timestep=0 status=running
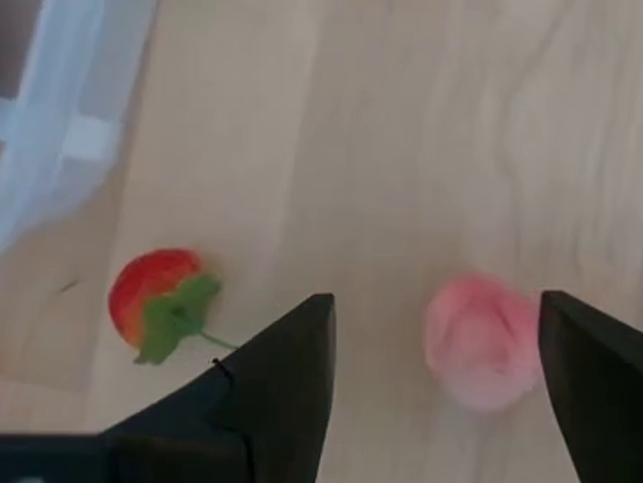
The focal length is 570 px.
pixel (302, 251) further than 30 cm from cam no
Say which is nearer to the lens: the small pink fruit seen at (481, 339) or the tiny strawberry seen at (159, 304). small pink fruit
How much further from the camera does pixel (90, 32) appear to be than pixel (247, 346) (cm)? 3.4
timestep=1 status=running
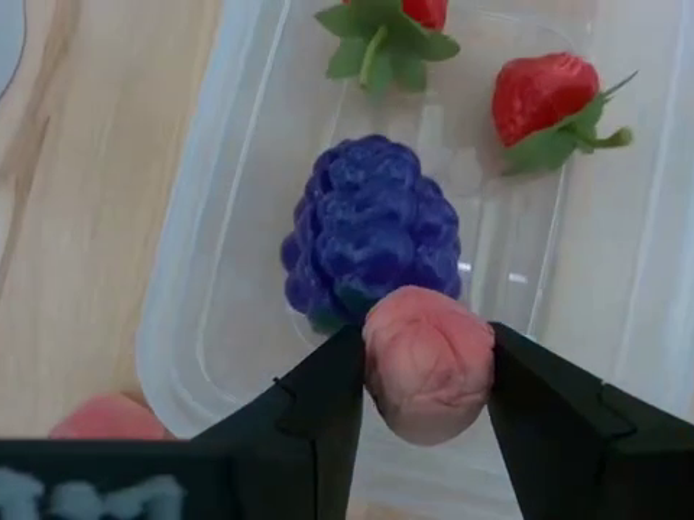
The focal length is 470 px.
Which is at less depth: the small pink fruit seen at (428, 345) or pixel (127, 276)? small pink fruit seen at (428, 345)
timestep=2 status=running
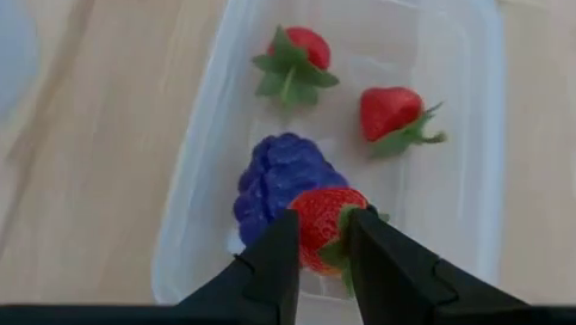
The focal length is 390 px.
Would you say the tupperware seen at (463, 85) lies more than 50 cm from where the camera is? no
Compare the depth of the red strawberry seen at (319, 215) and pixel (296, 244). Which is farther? red strawberry seen at (319, 215)
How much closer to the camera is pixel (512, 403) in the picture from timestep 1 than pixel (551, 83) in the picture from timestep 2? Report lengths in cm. 14.9
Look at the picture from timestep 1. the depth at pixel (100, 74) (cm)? 17.8
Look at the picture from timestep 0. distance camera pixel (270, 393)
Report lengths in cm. 6.9
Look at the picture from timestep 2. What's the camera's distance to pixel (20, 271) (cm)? 17.5
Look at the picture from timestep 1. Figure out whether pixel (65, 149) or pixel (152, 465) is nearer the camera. pixel (152, 465)
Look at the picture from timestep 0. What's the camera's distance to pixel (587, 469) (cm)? 8.4
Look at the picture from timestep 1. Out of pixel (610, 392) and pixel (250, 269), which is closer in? pixel (610, 392)
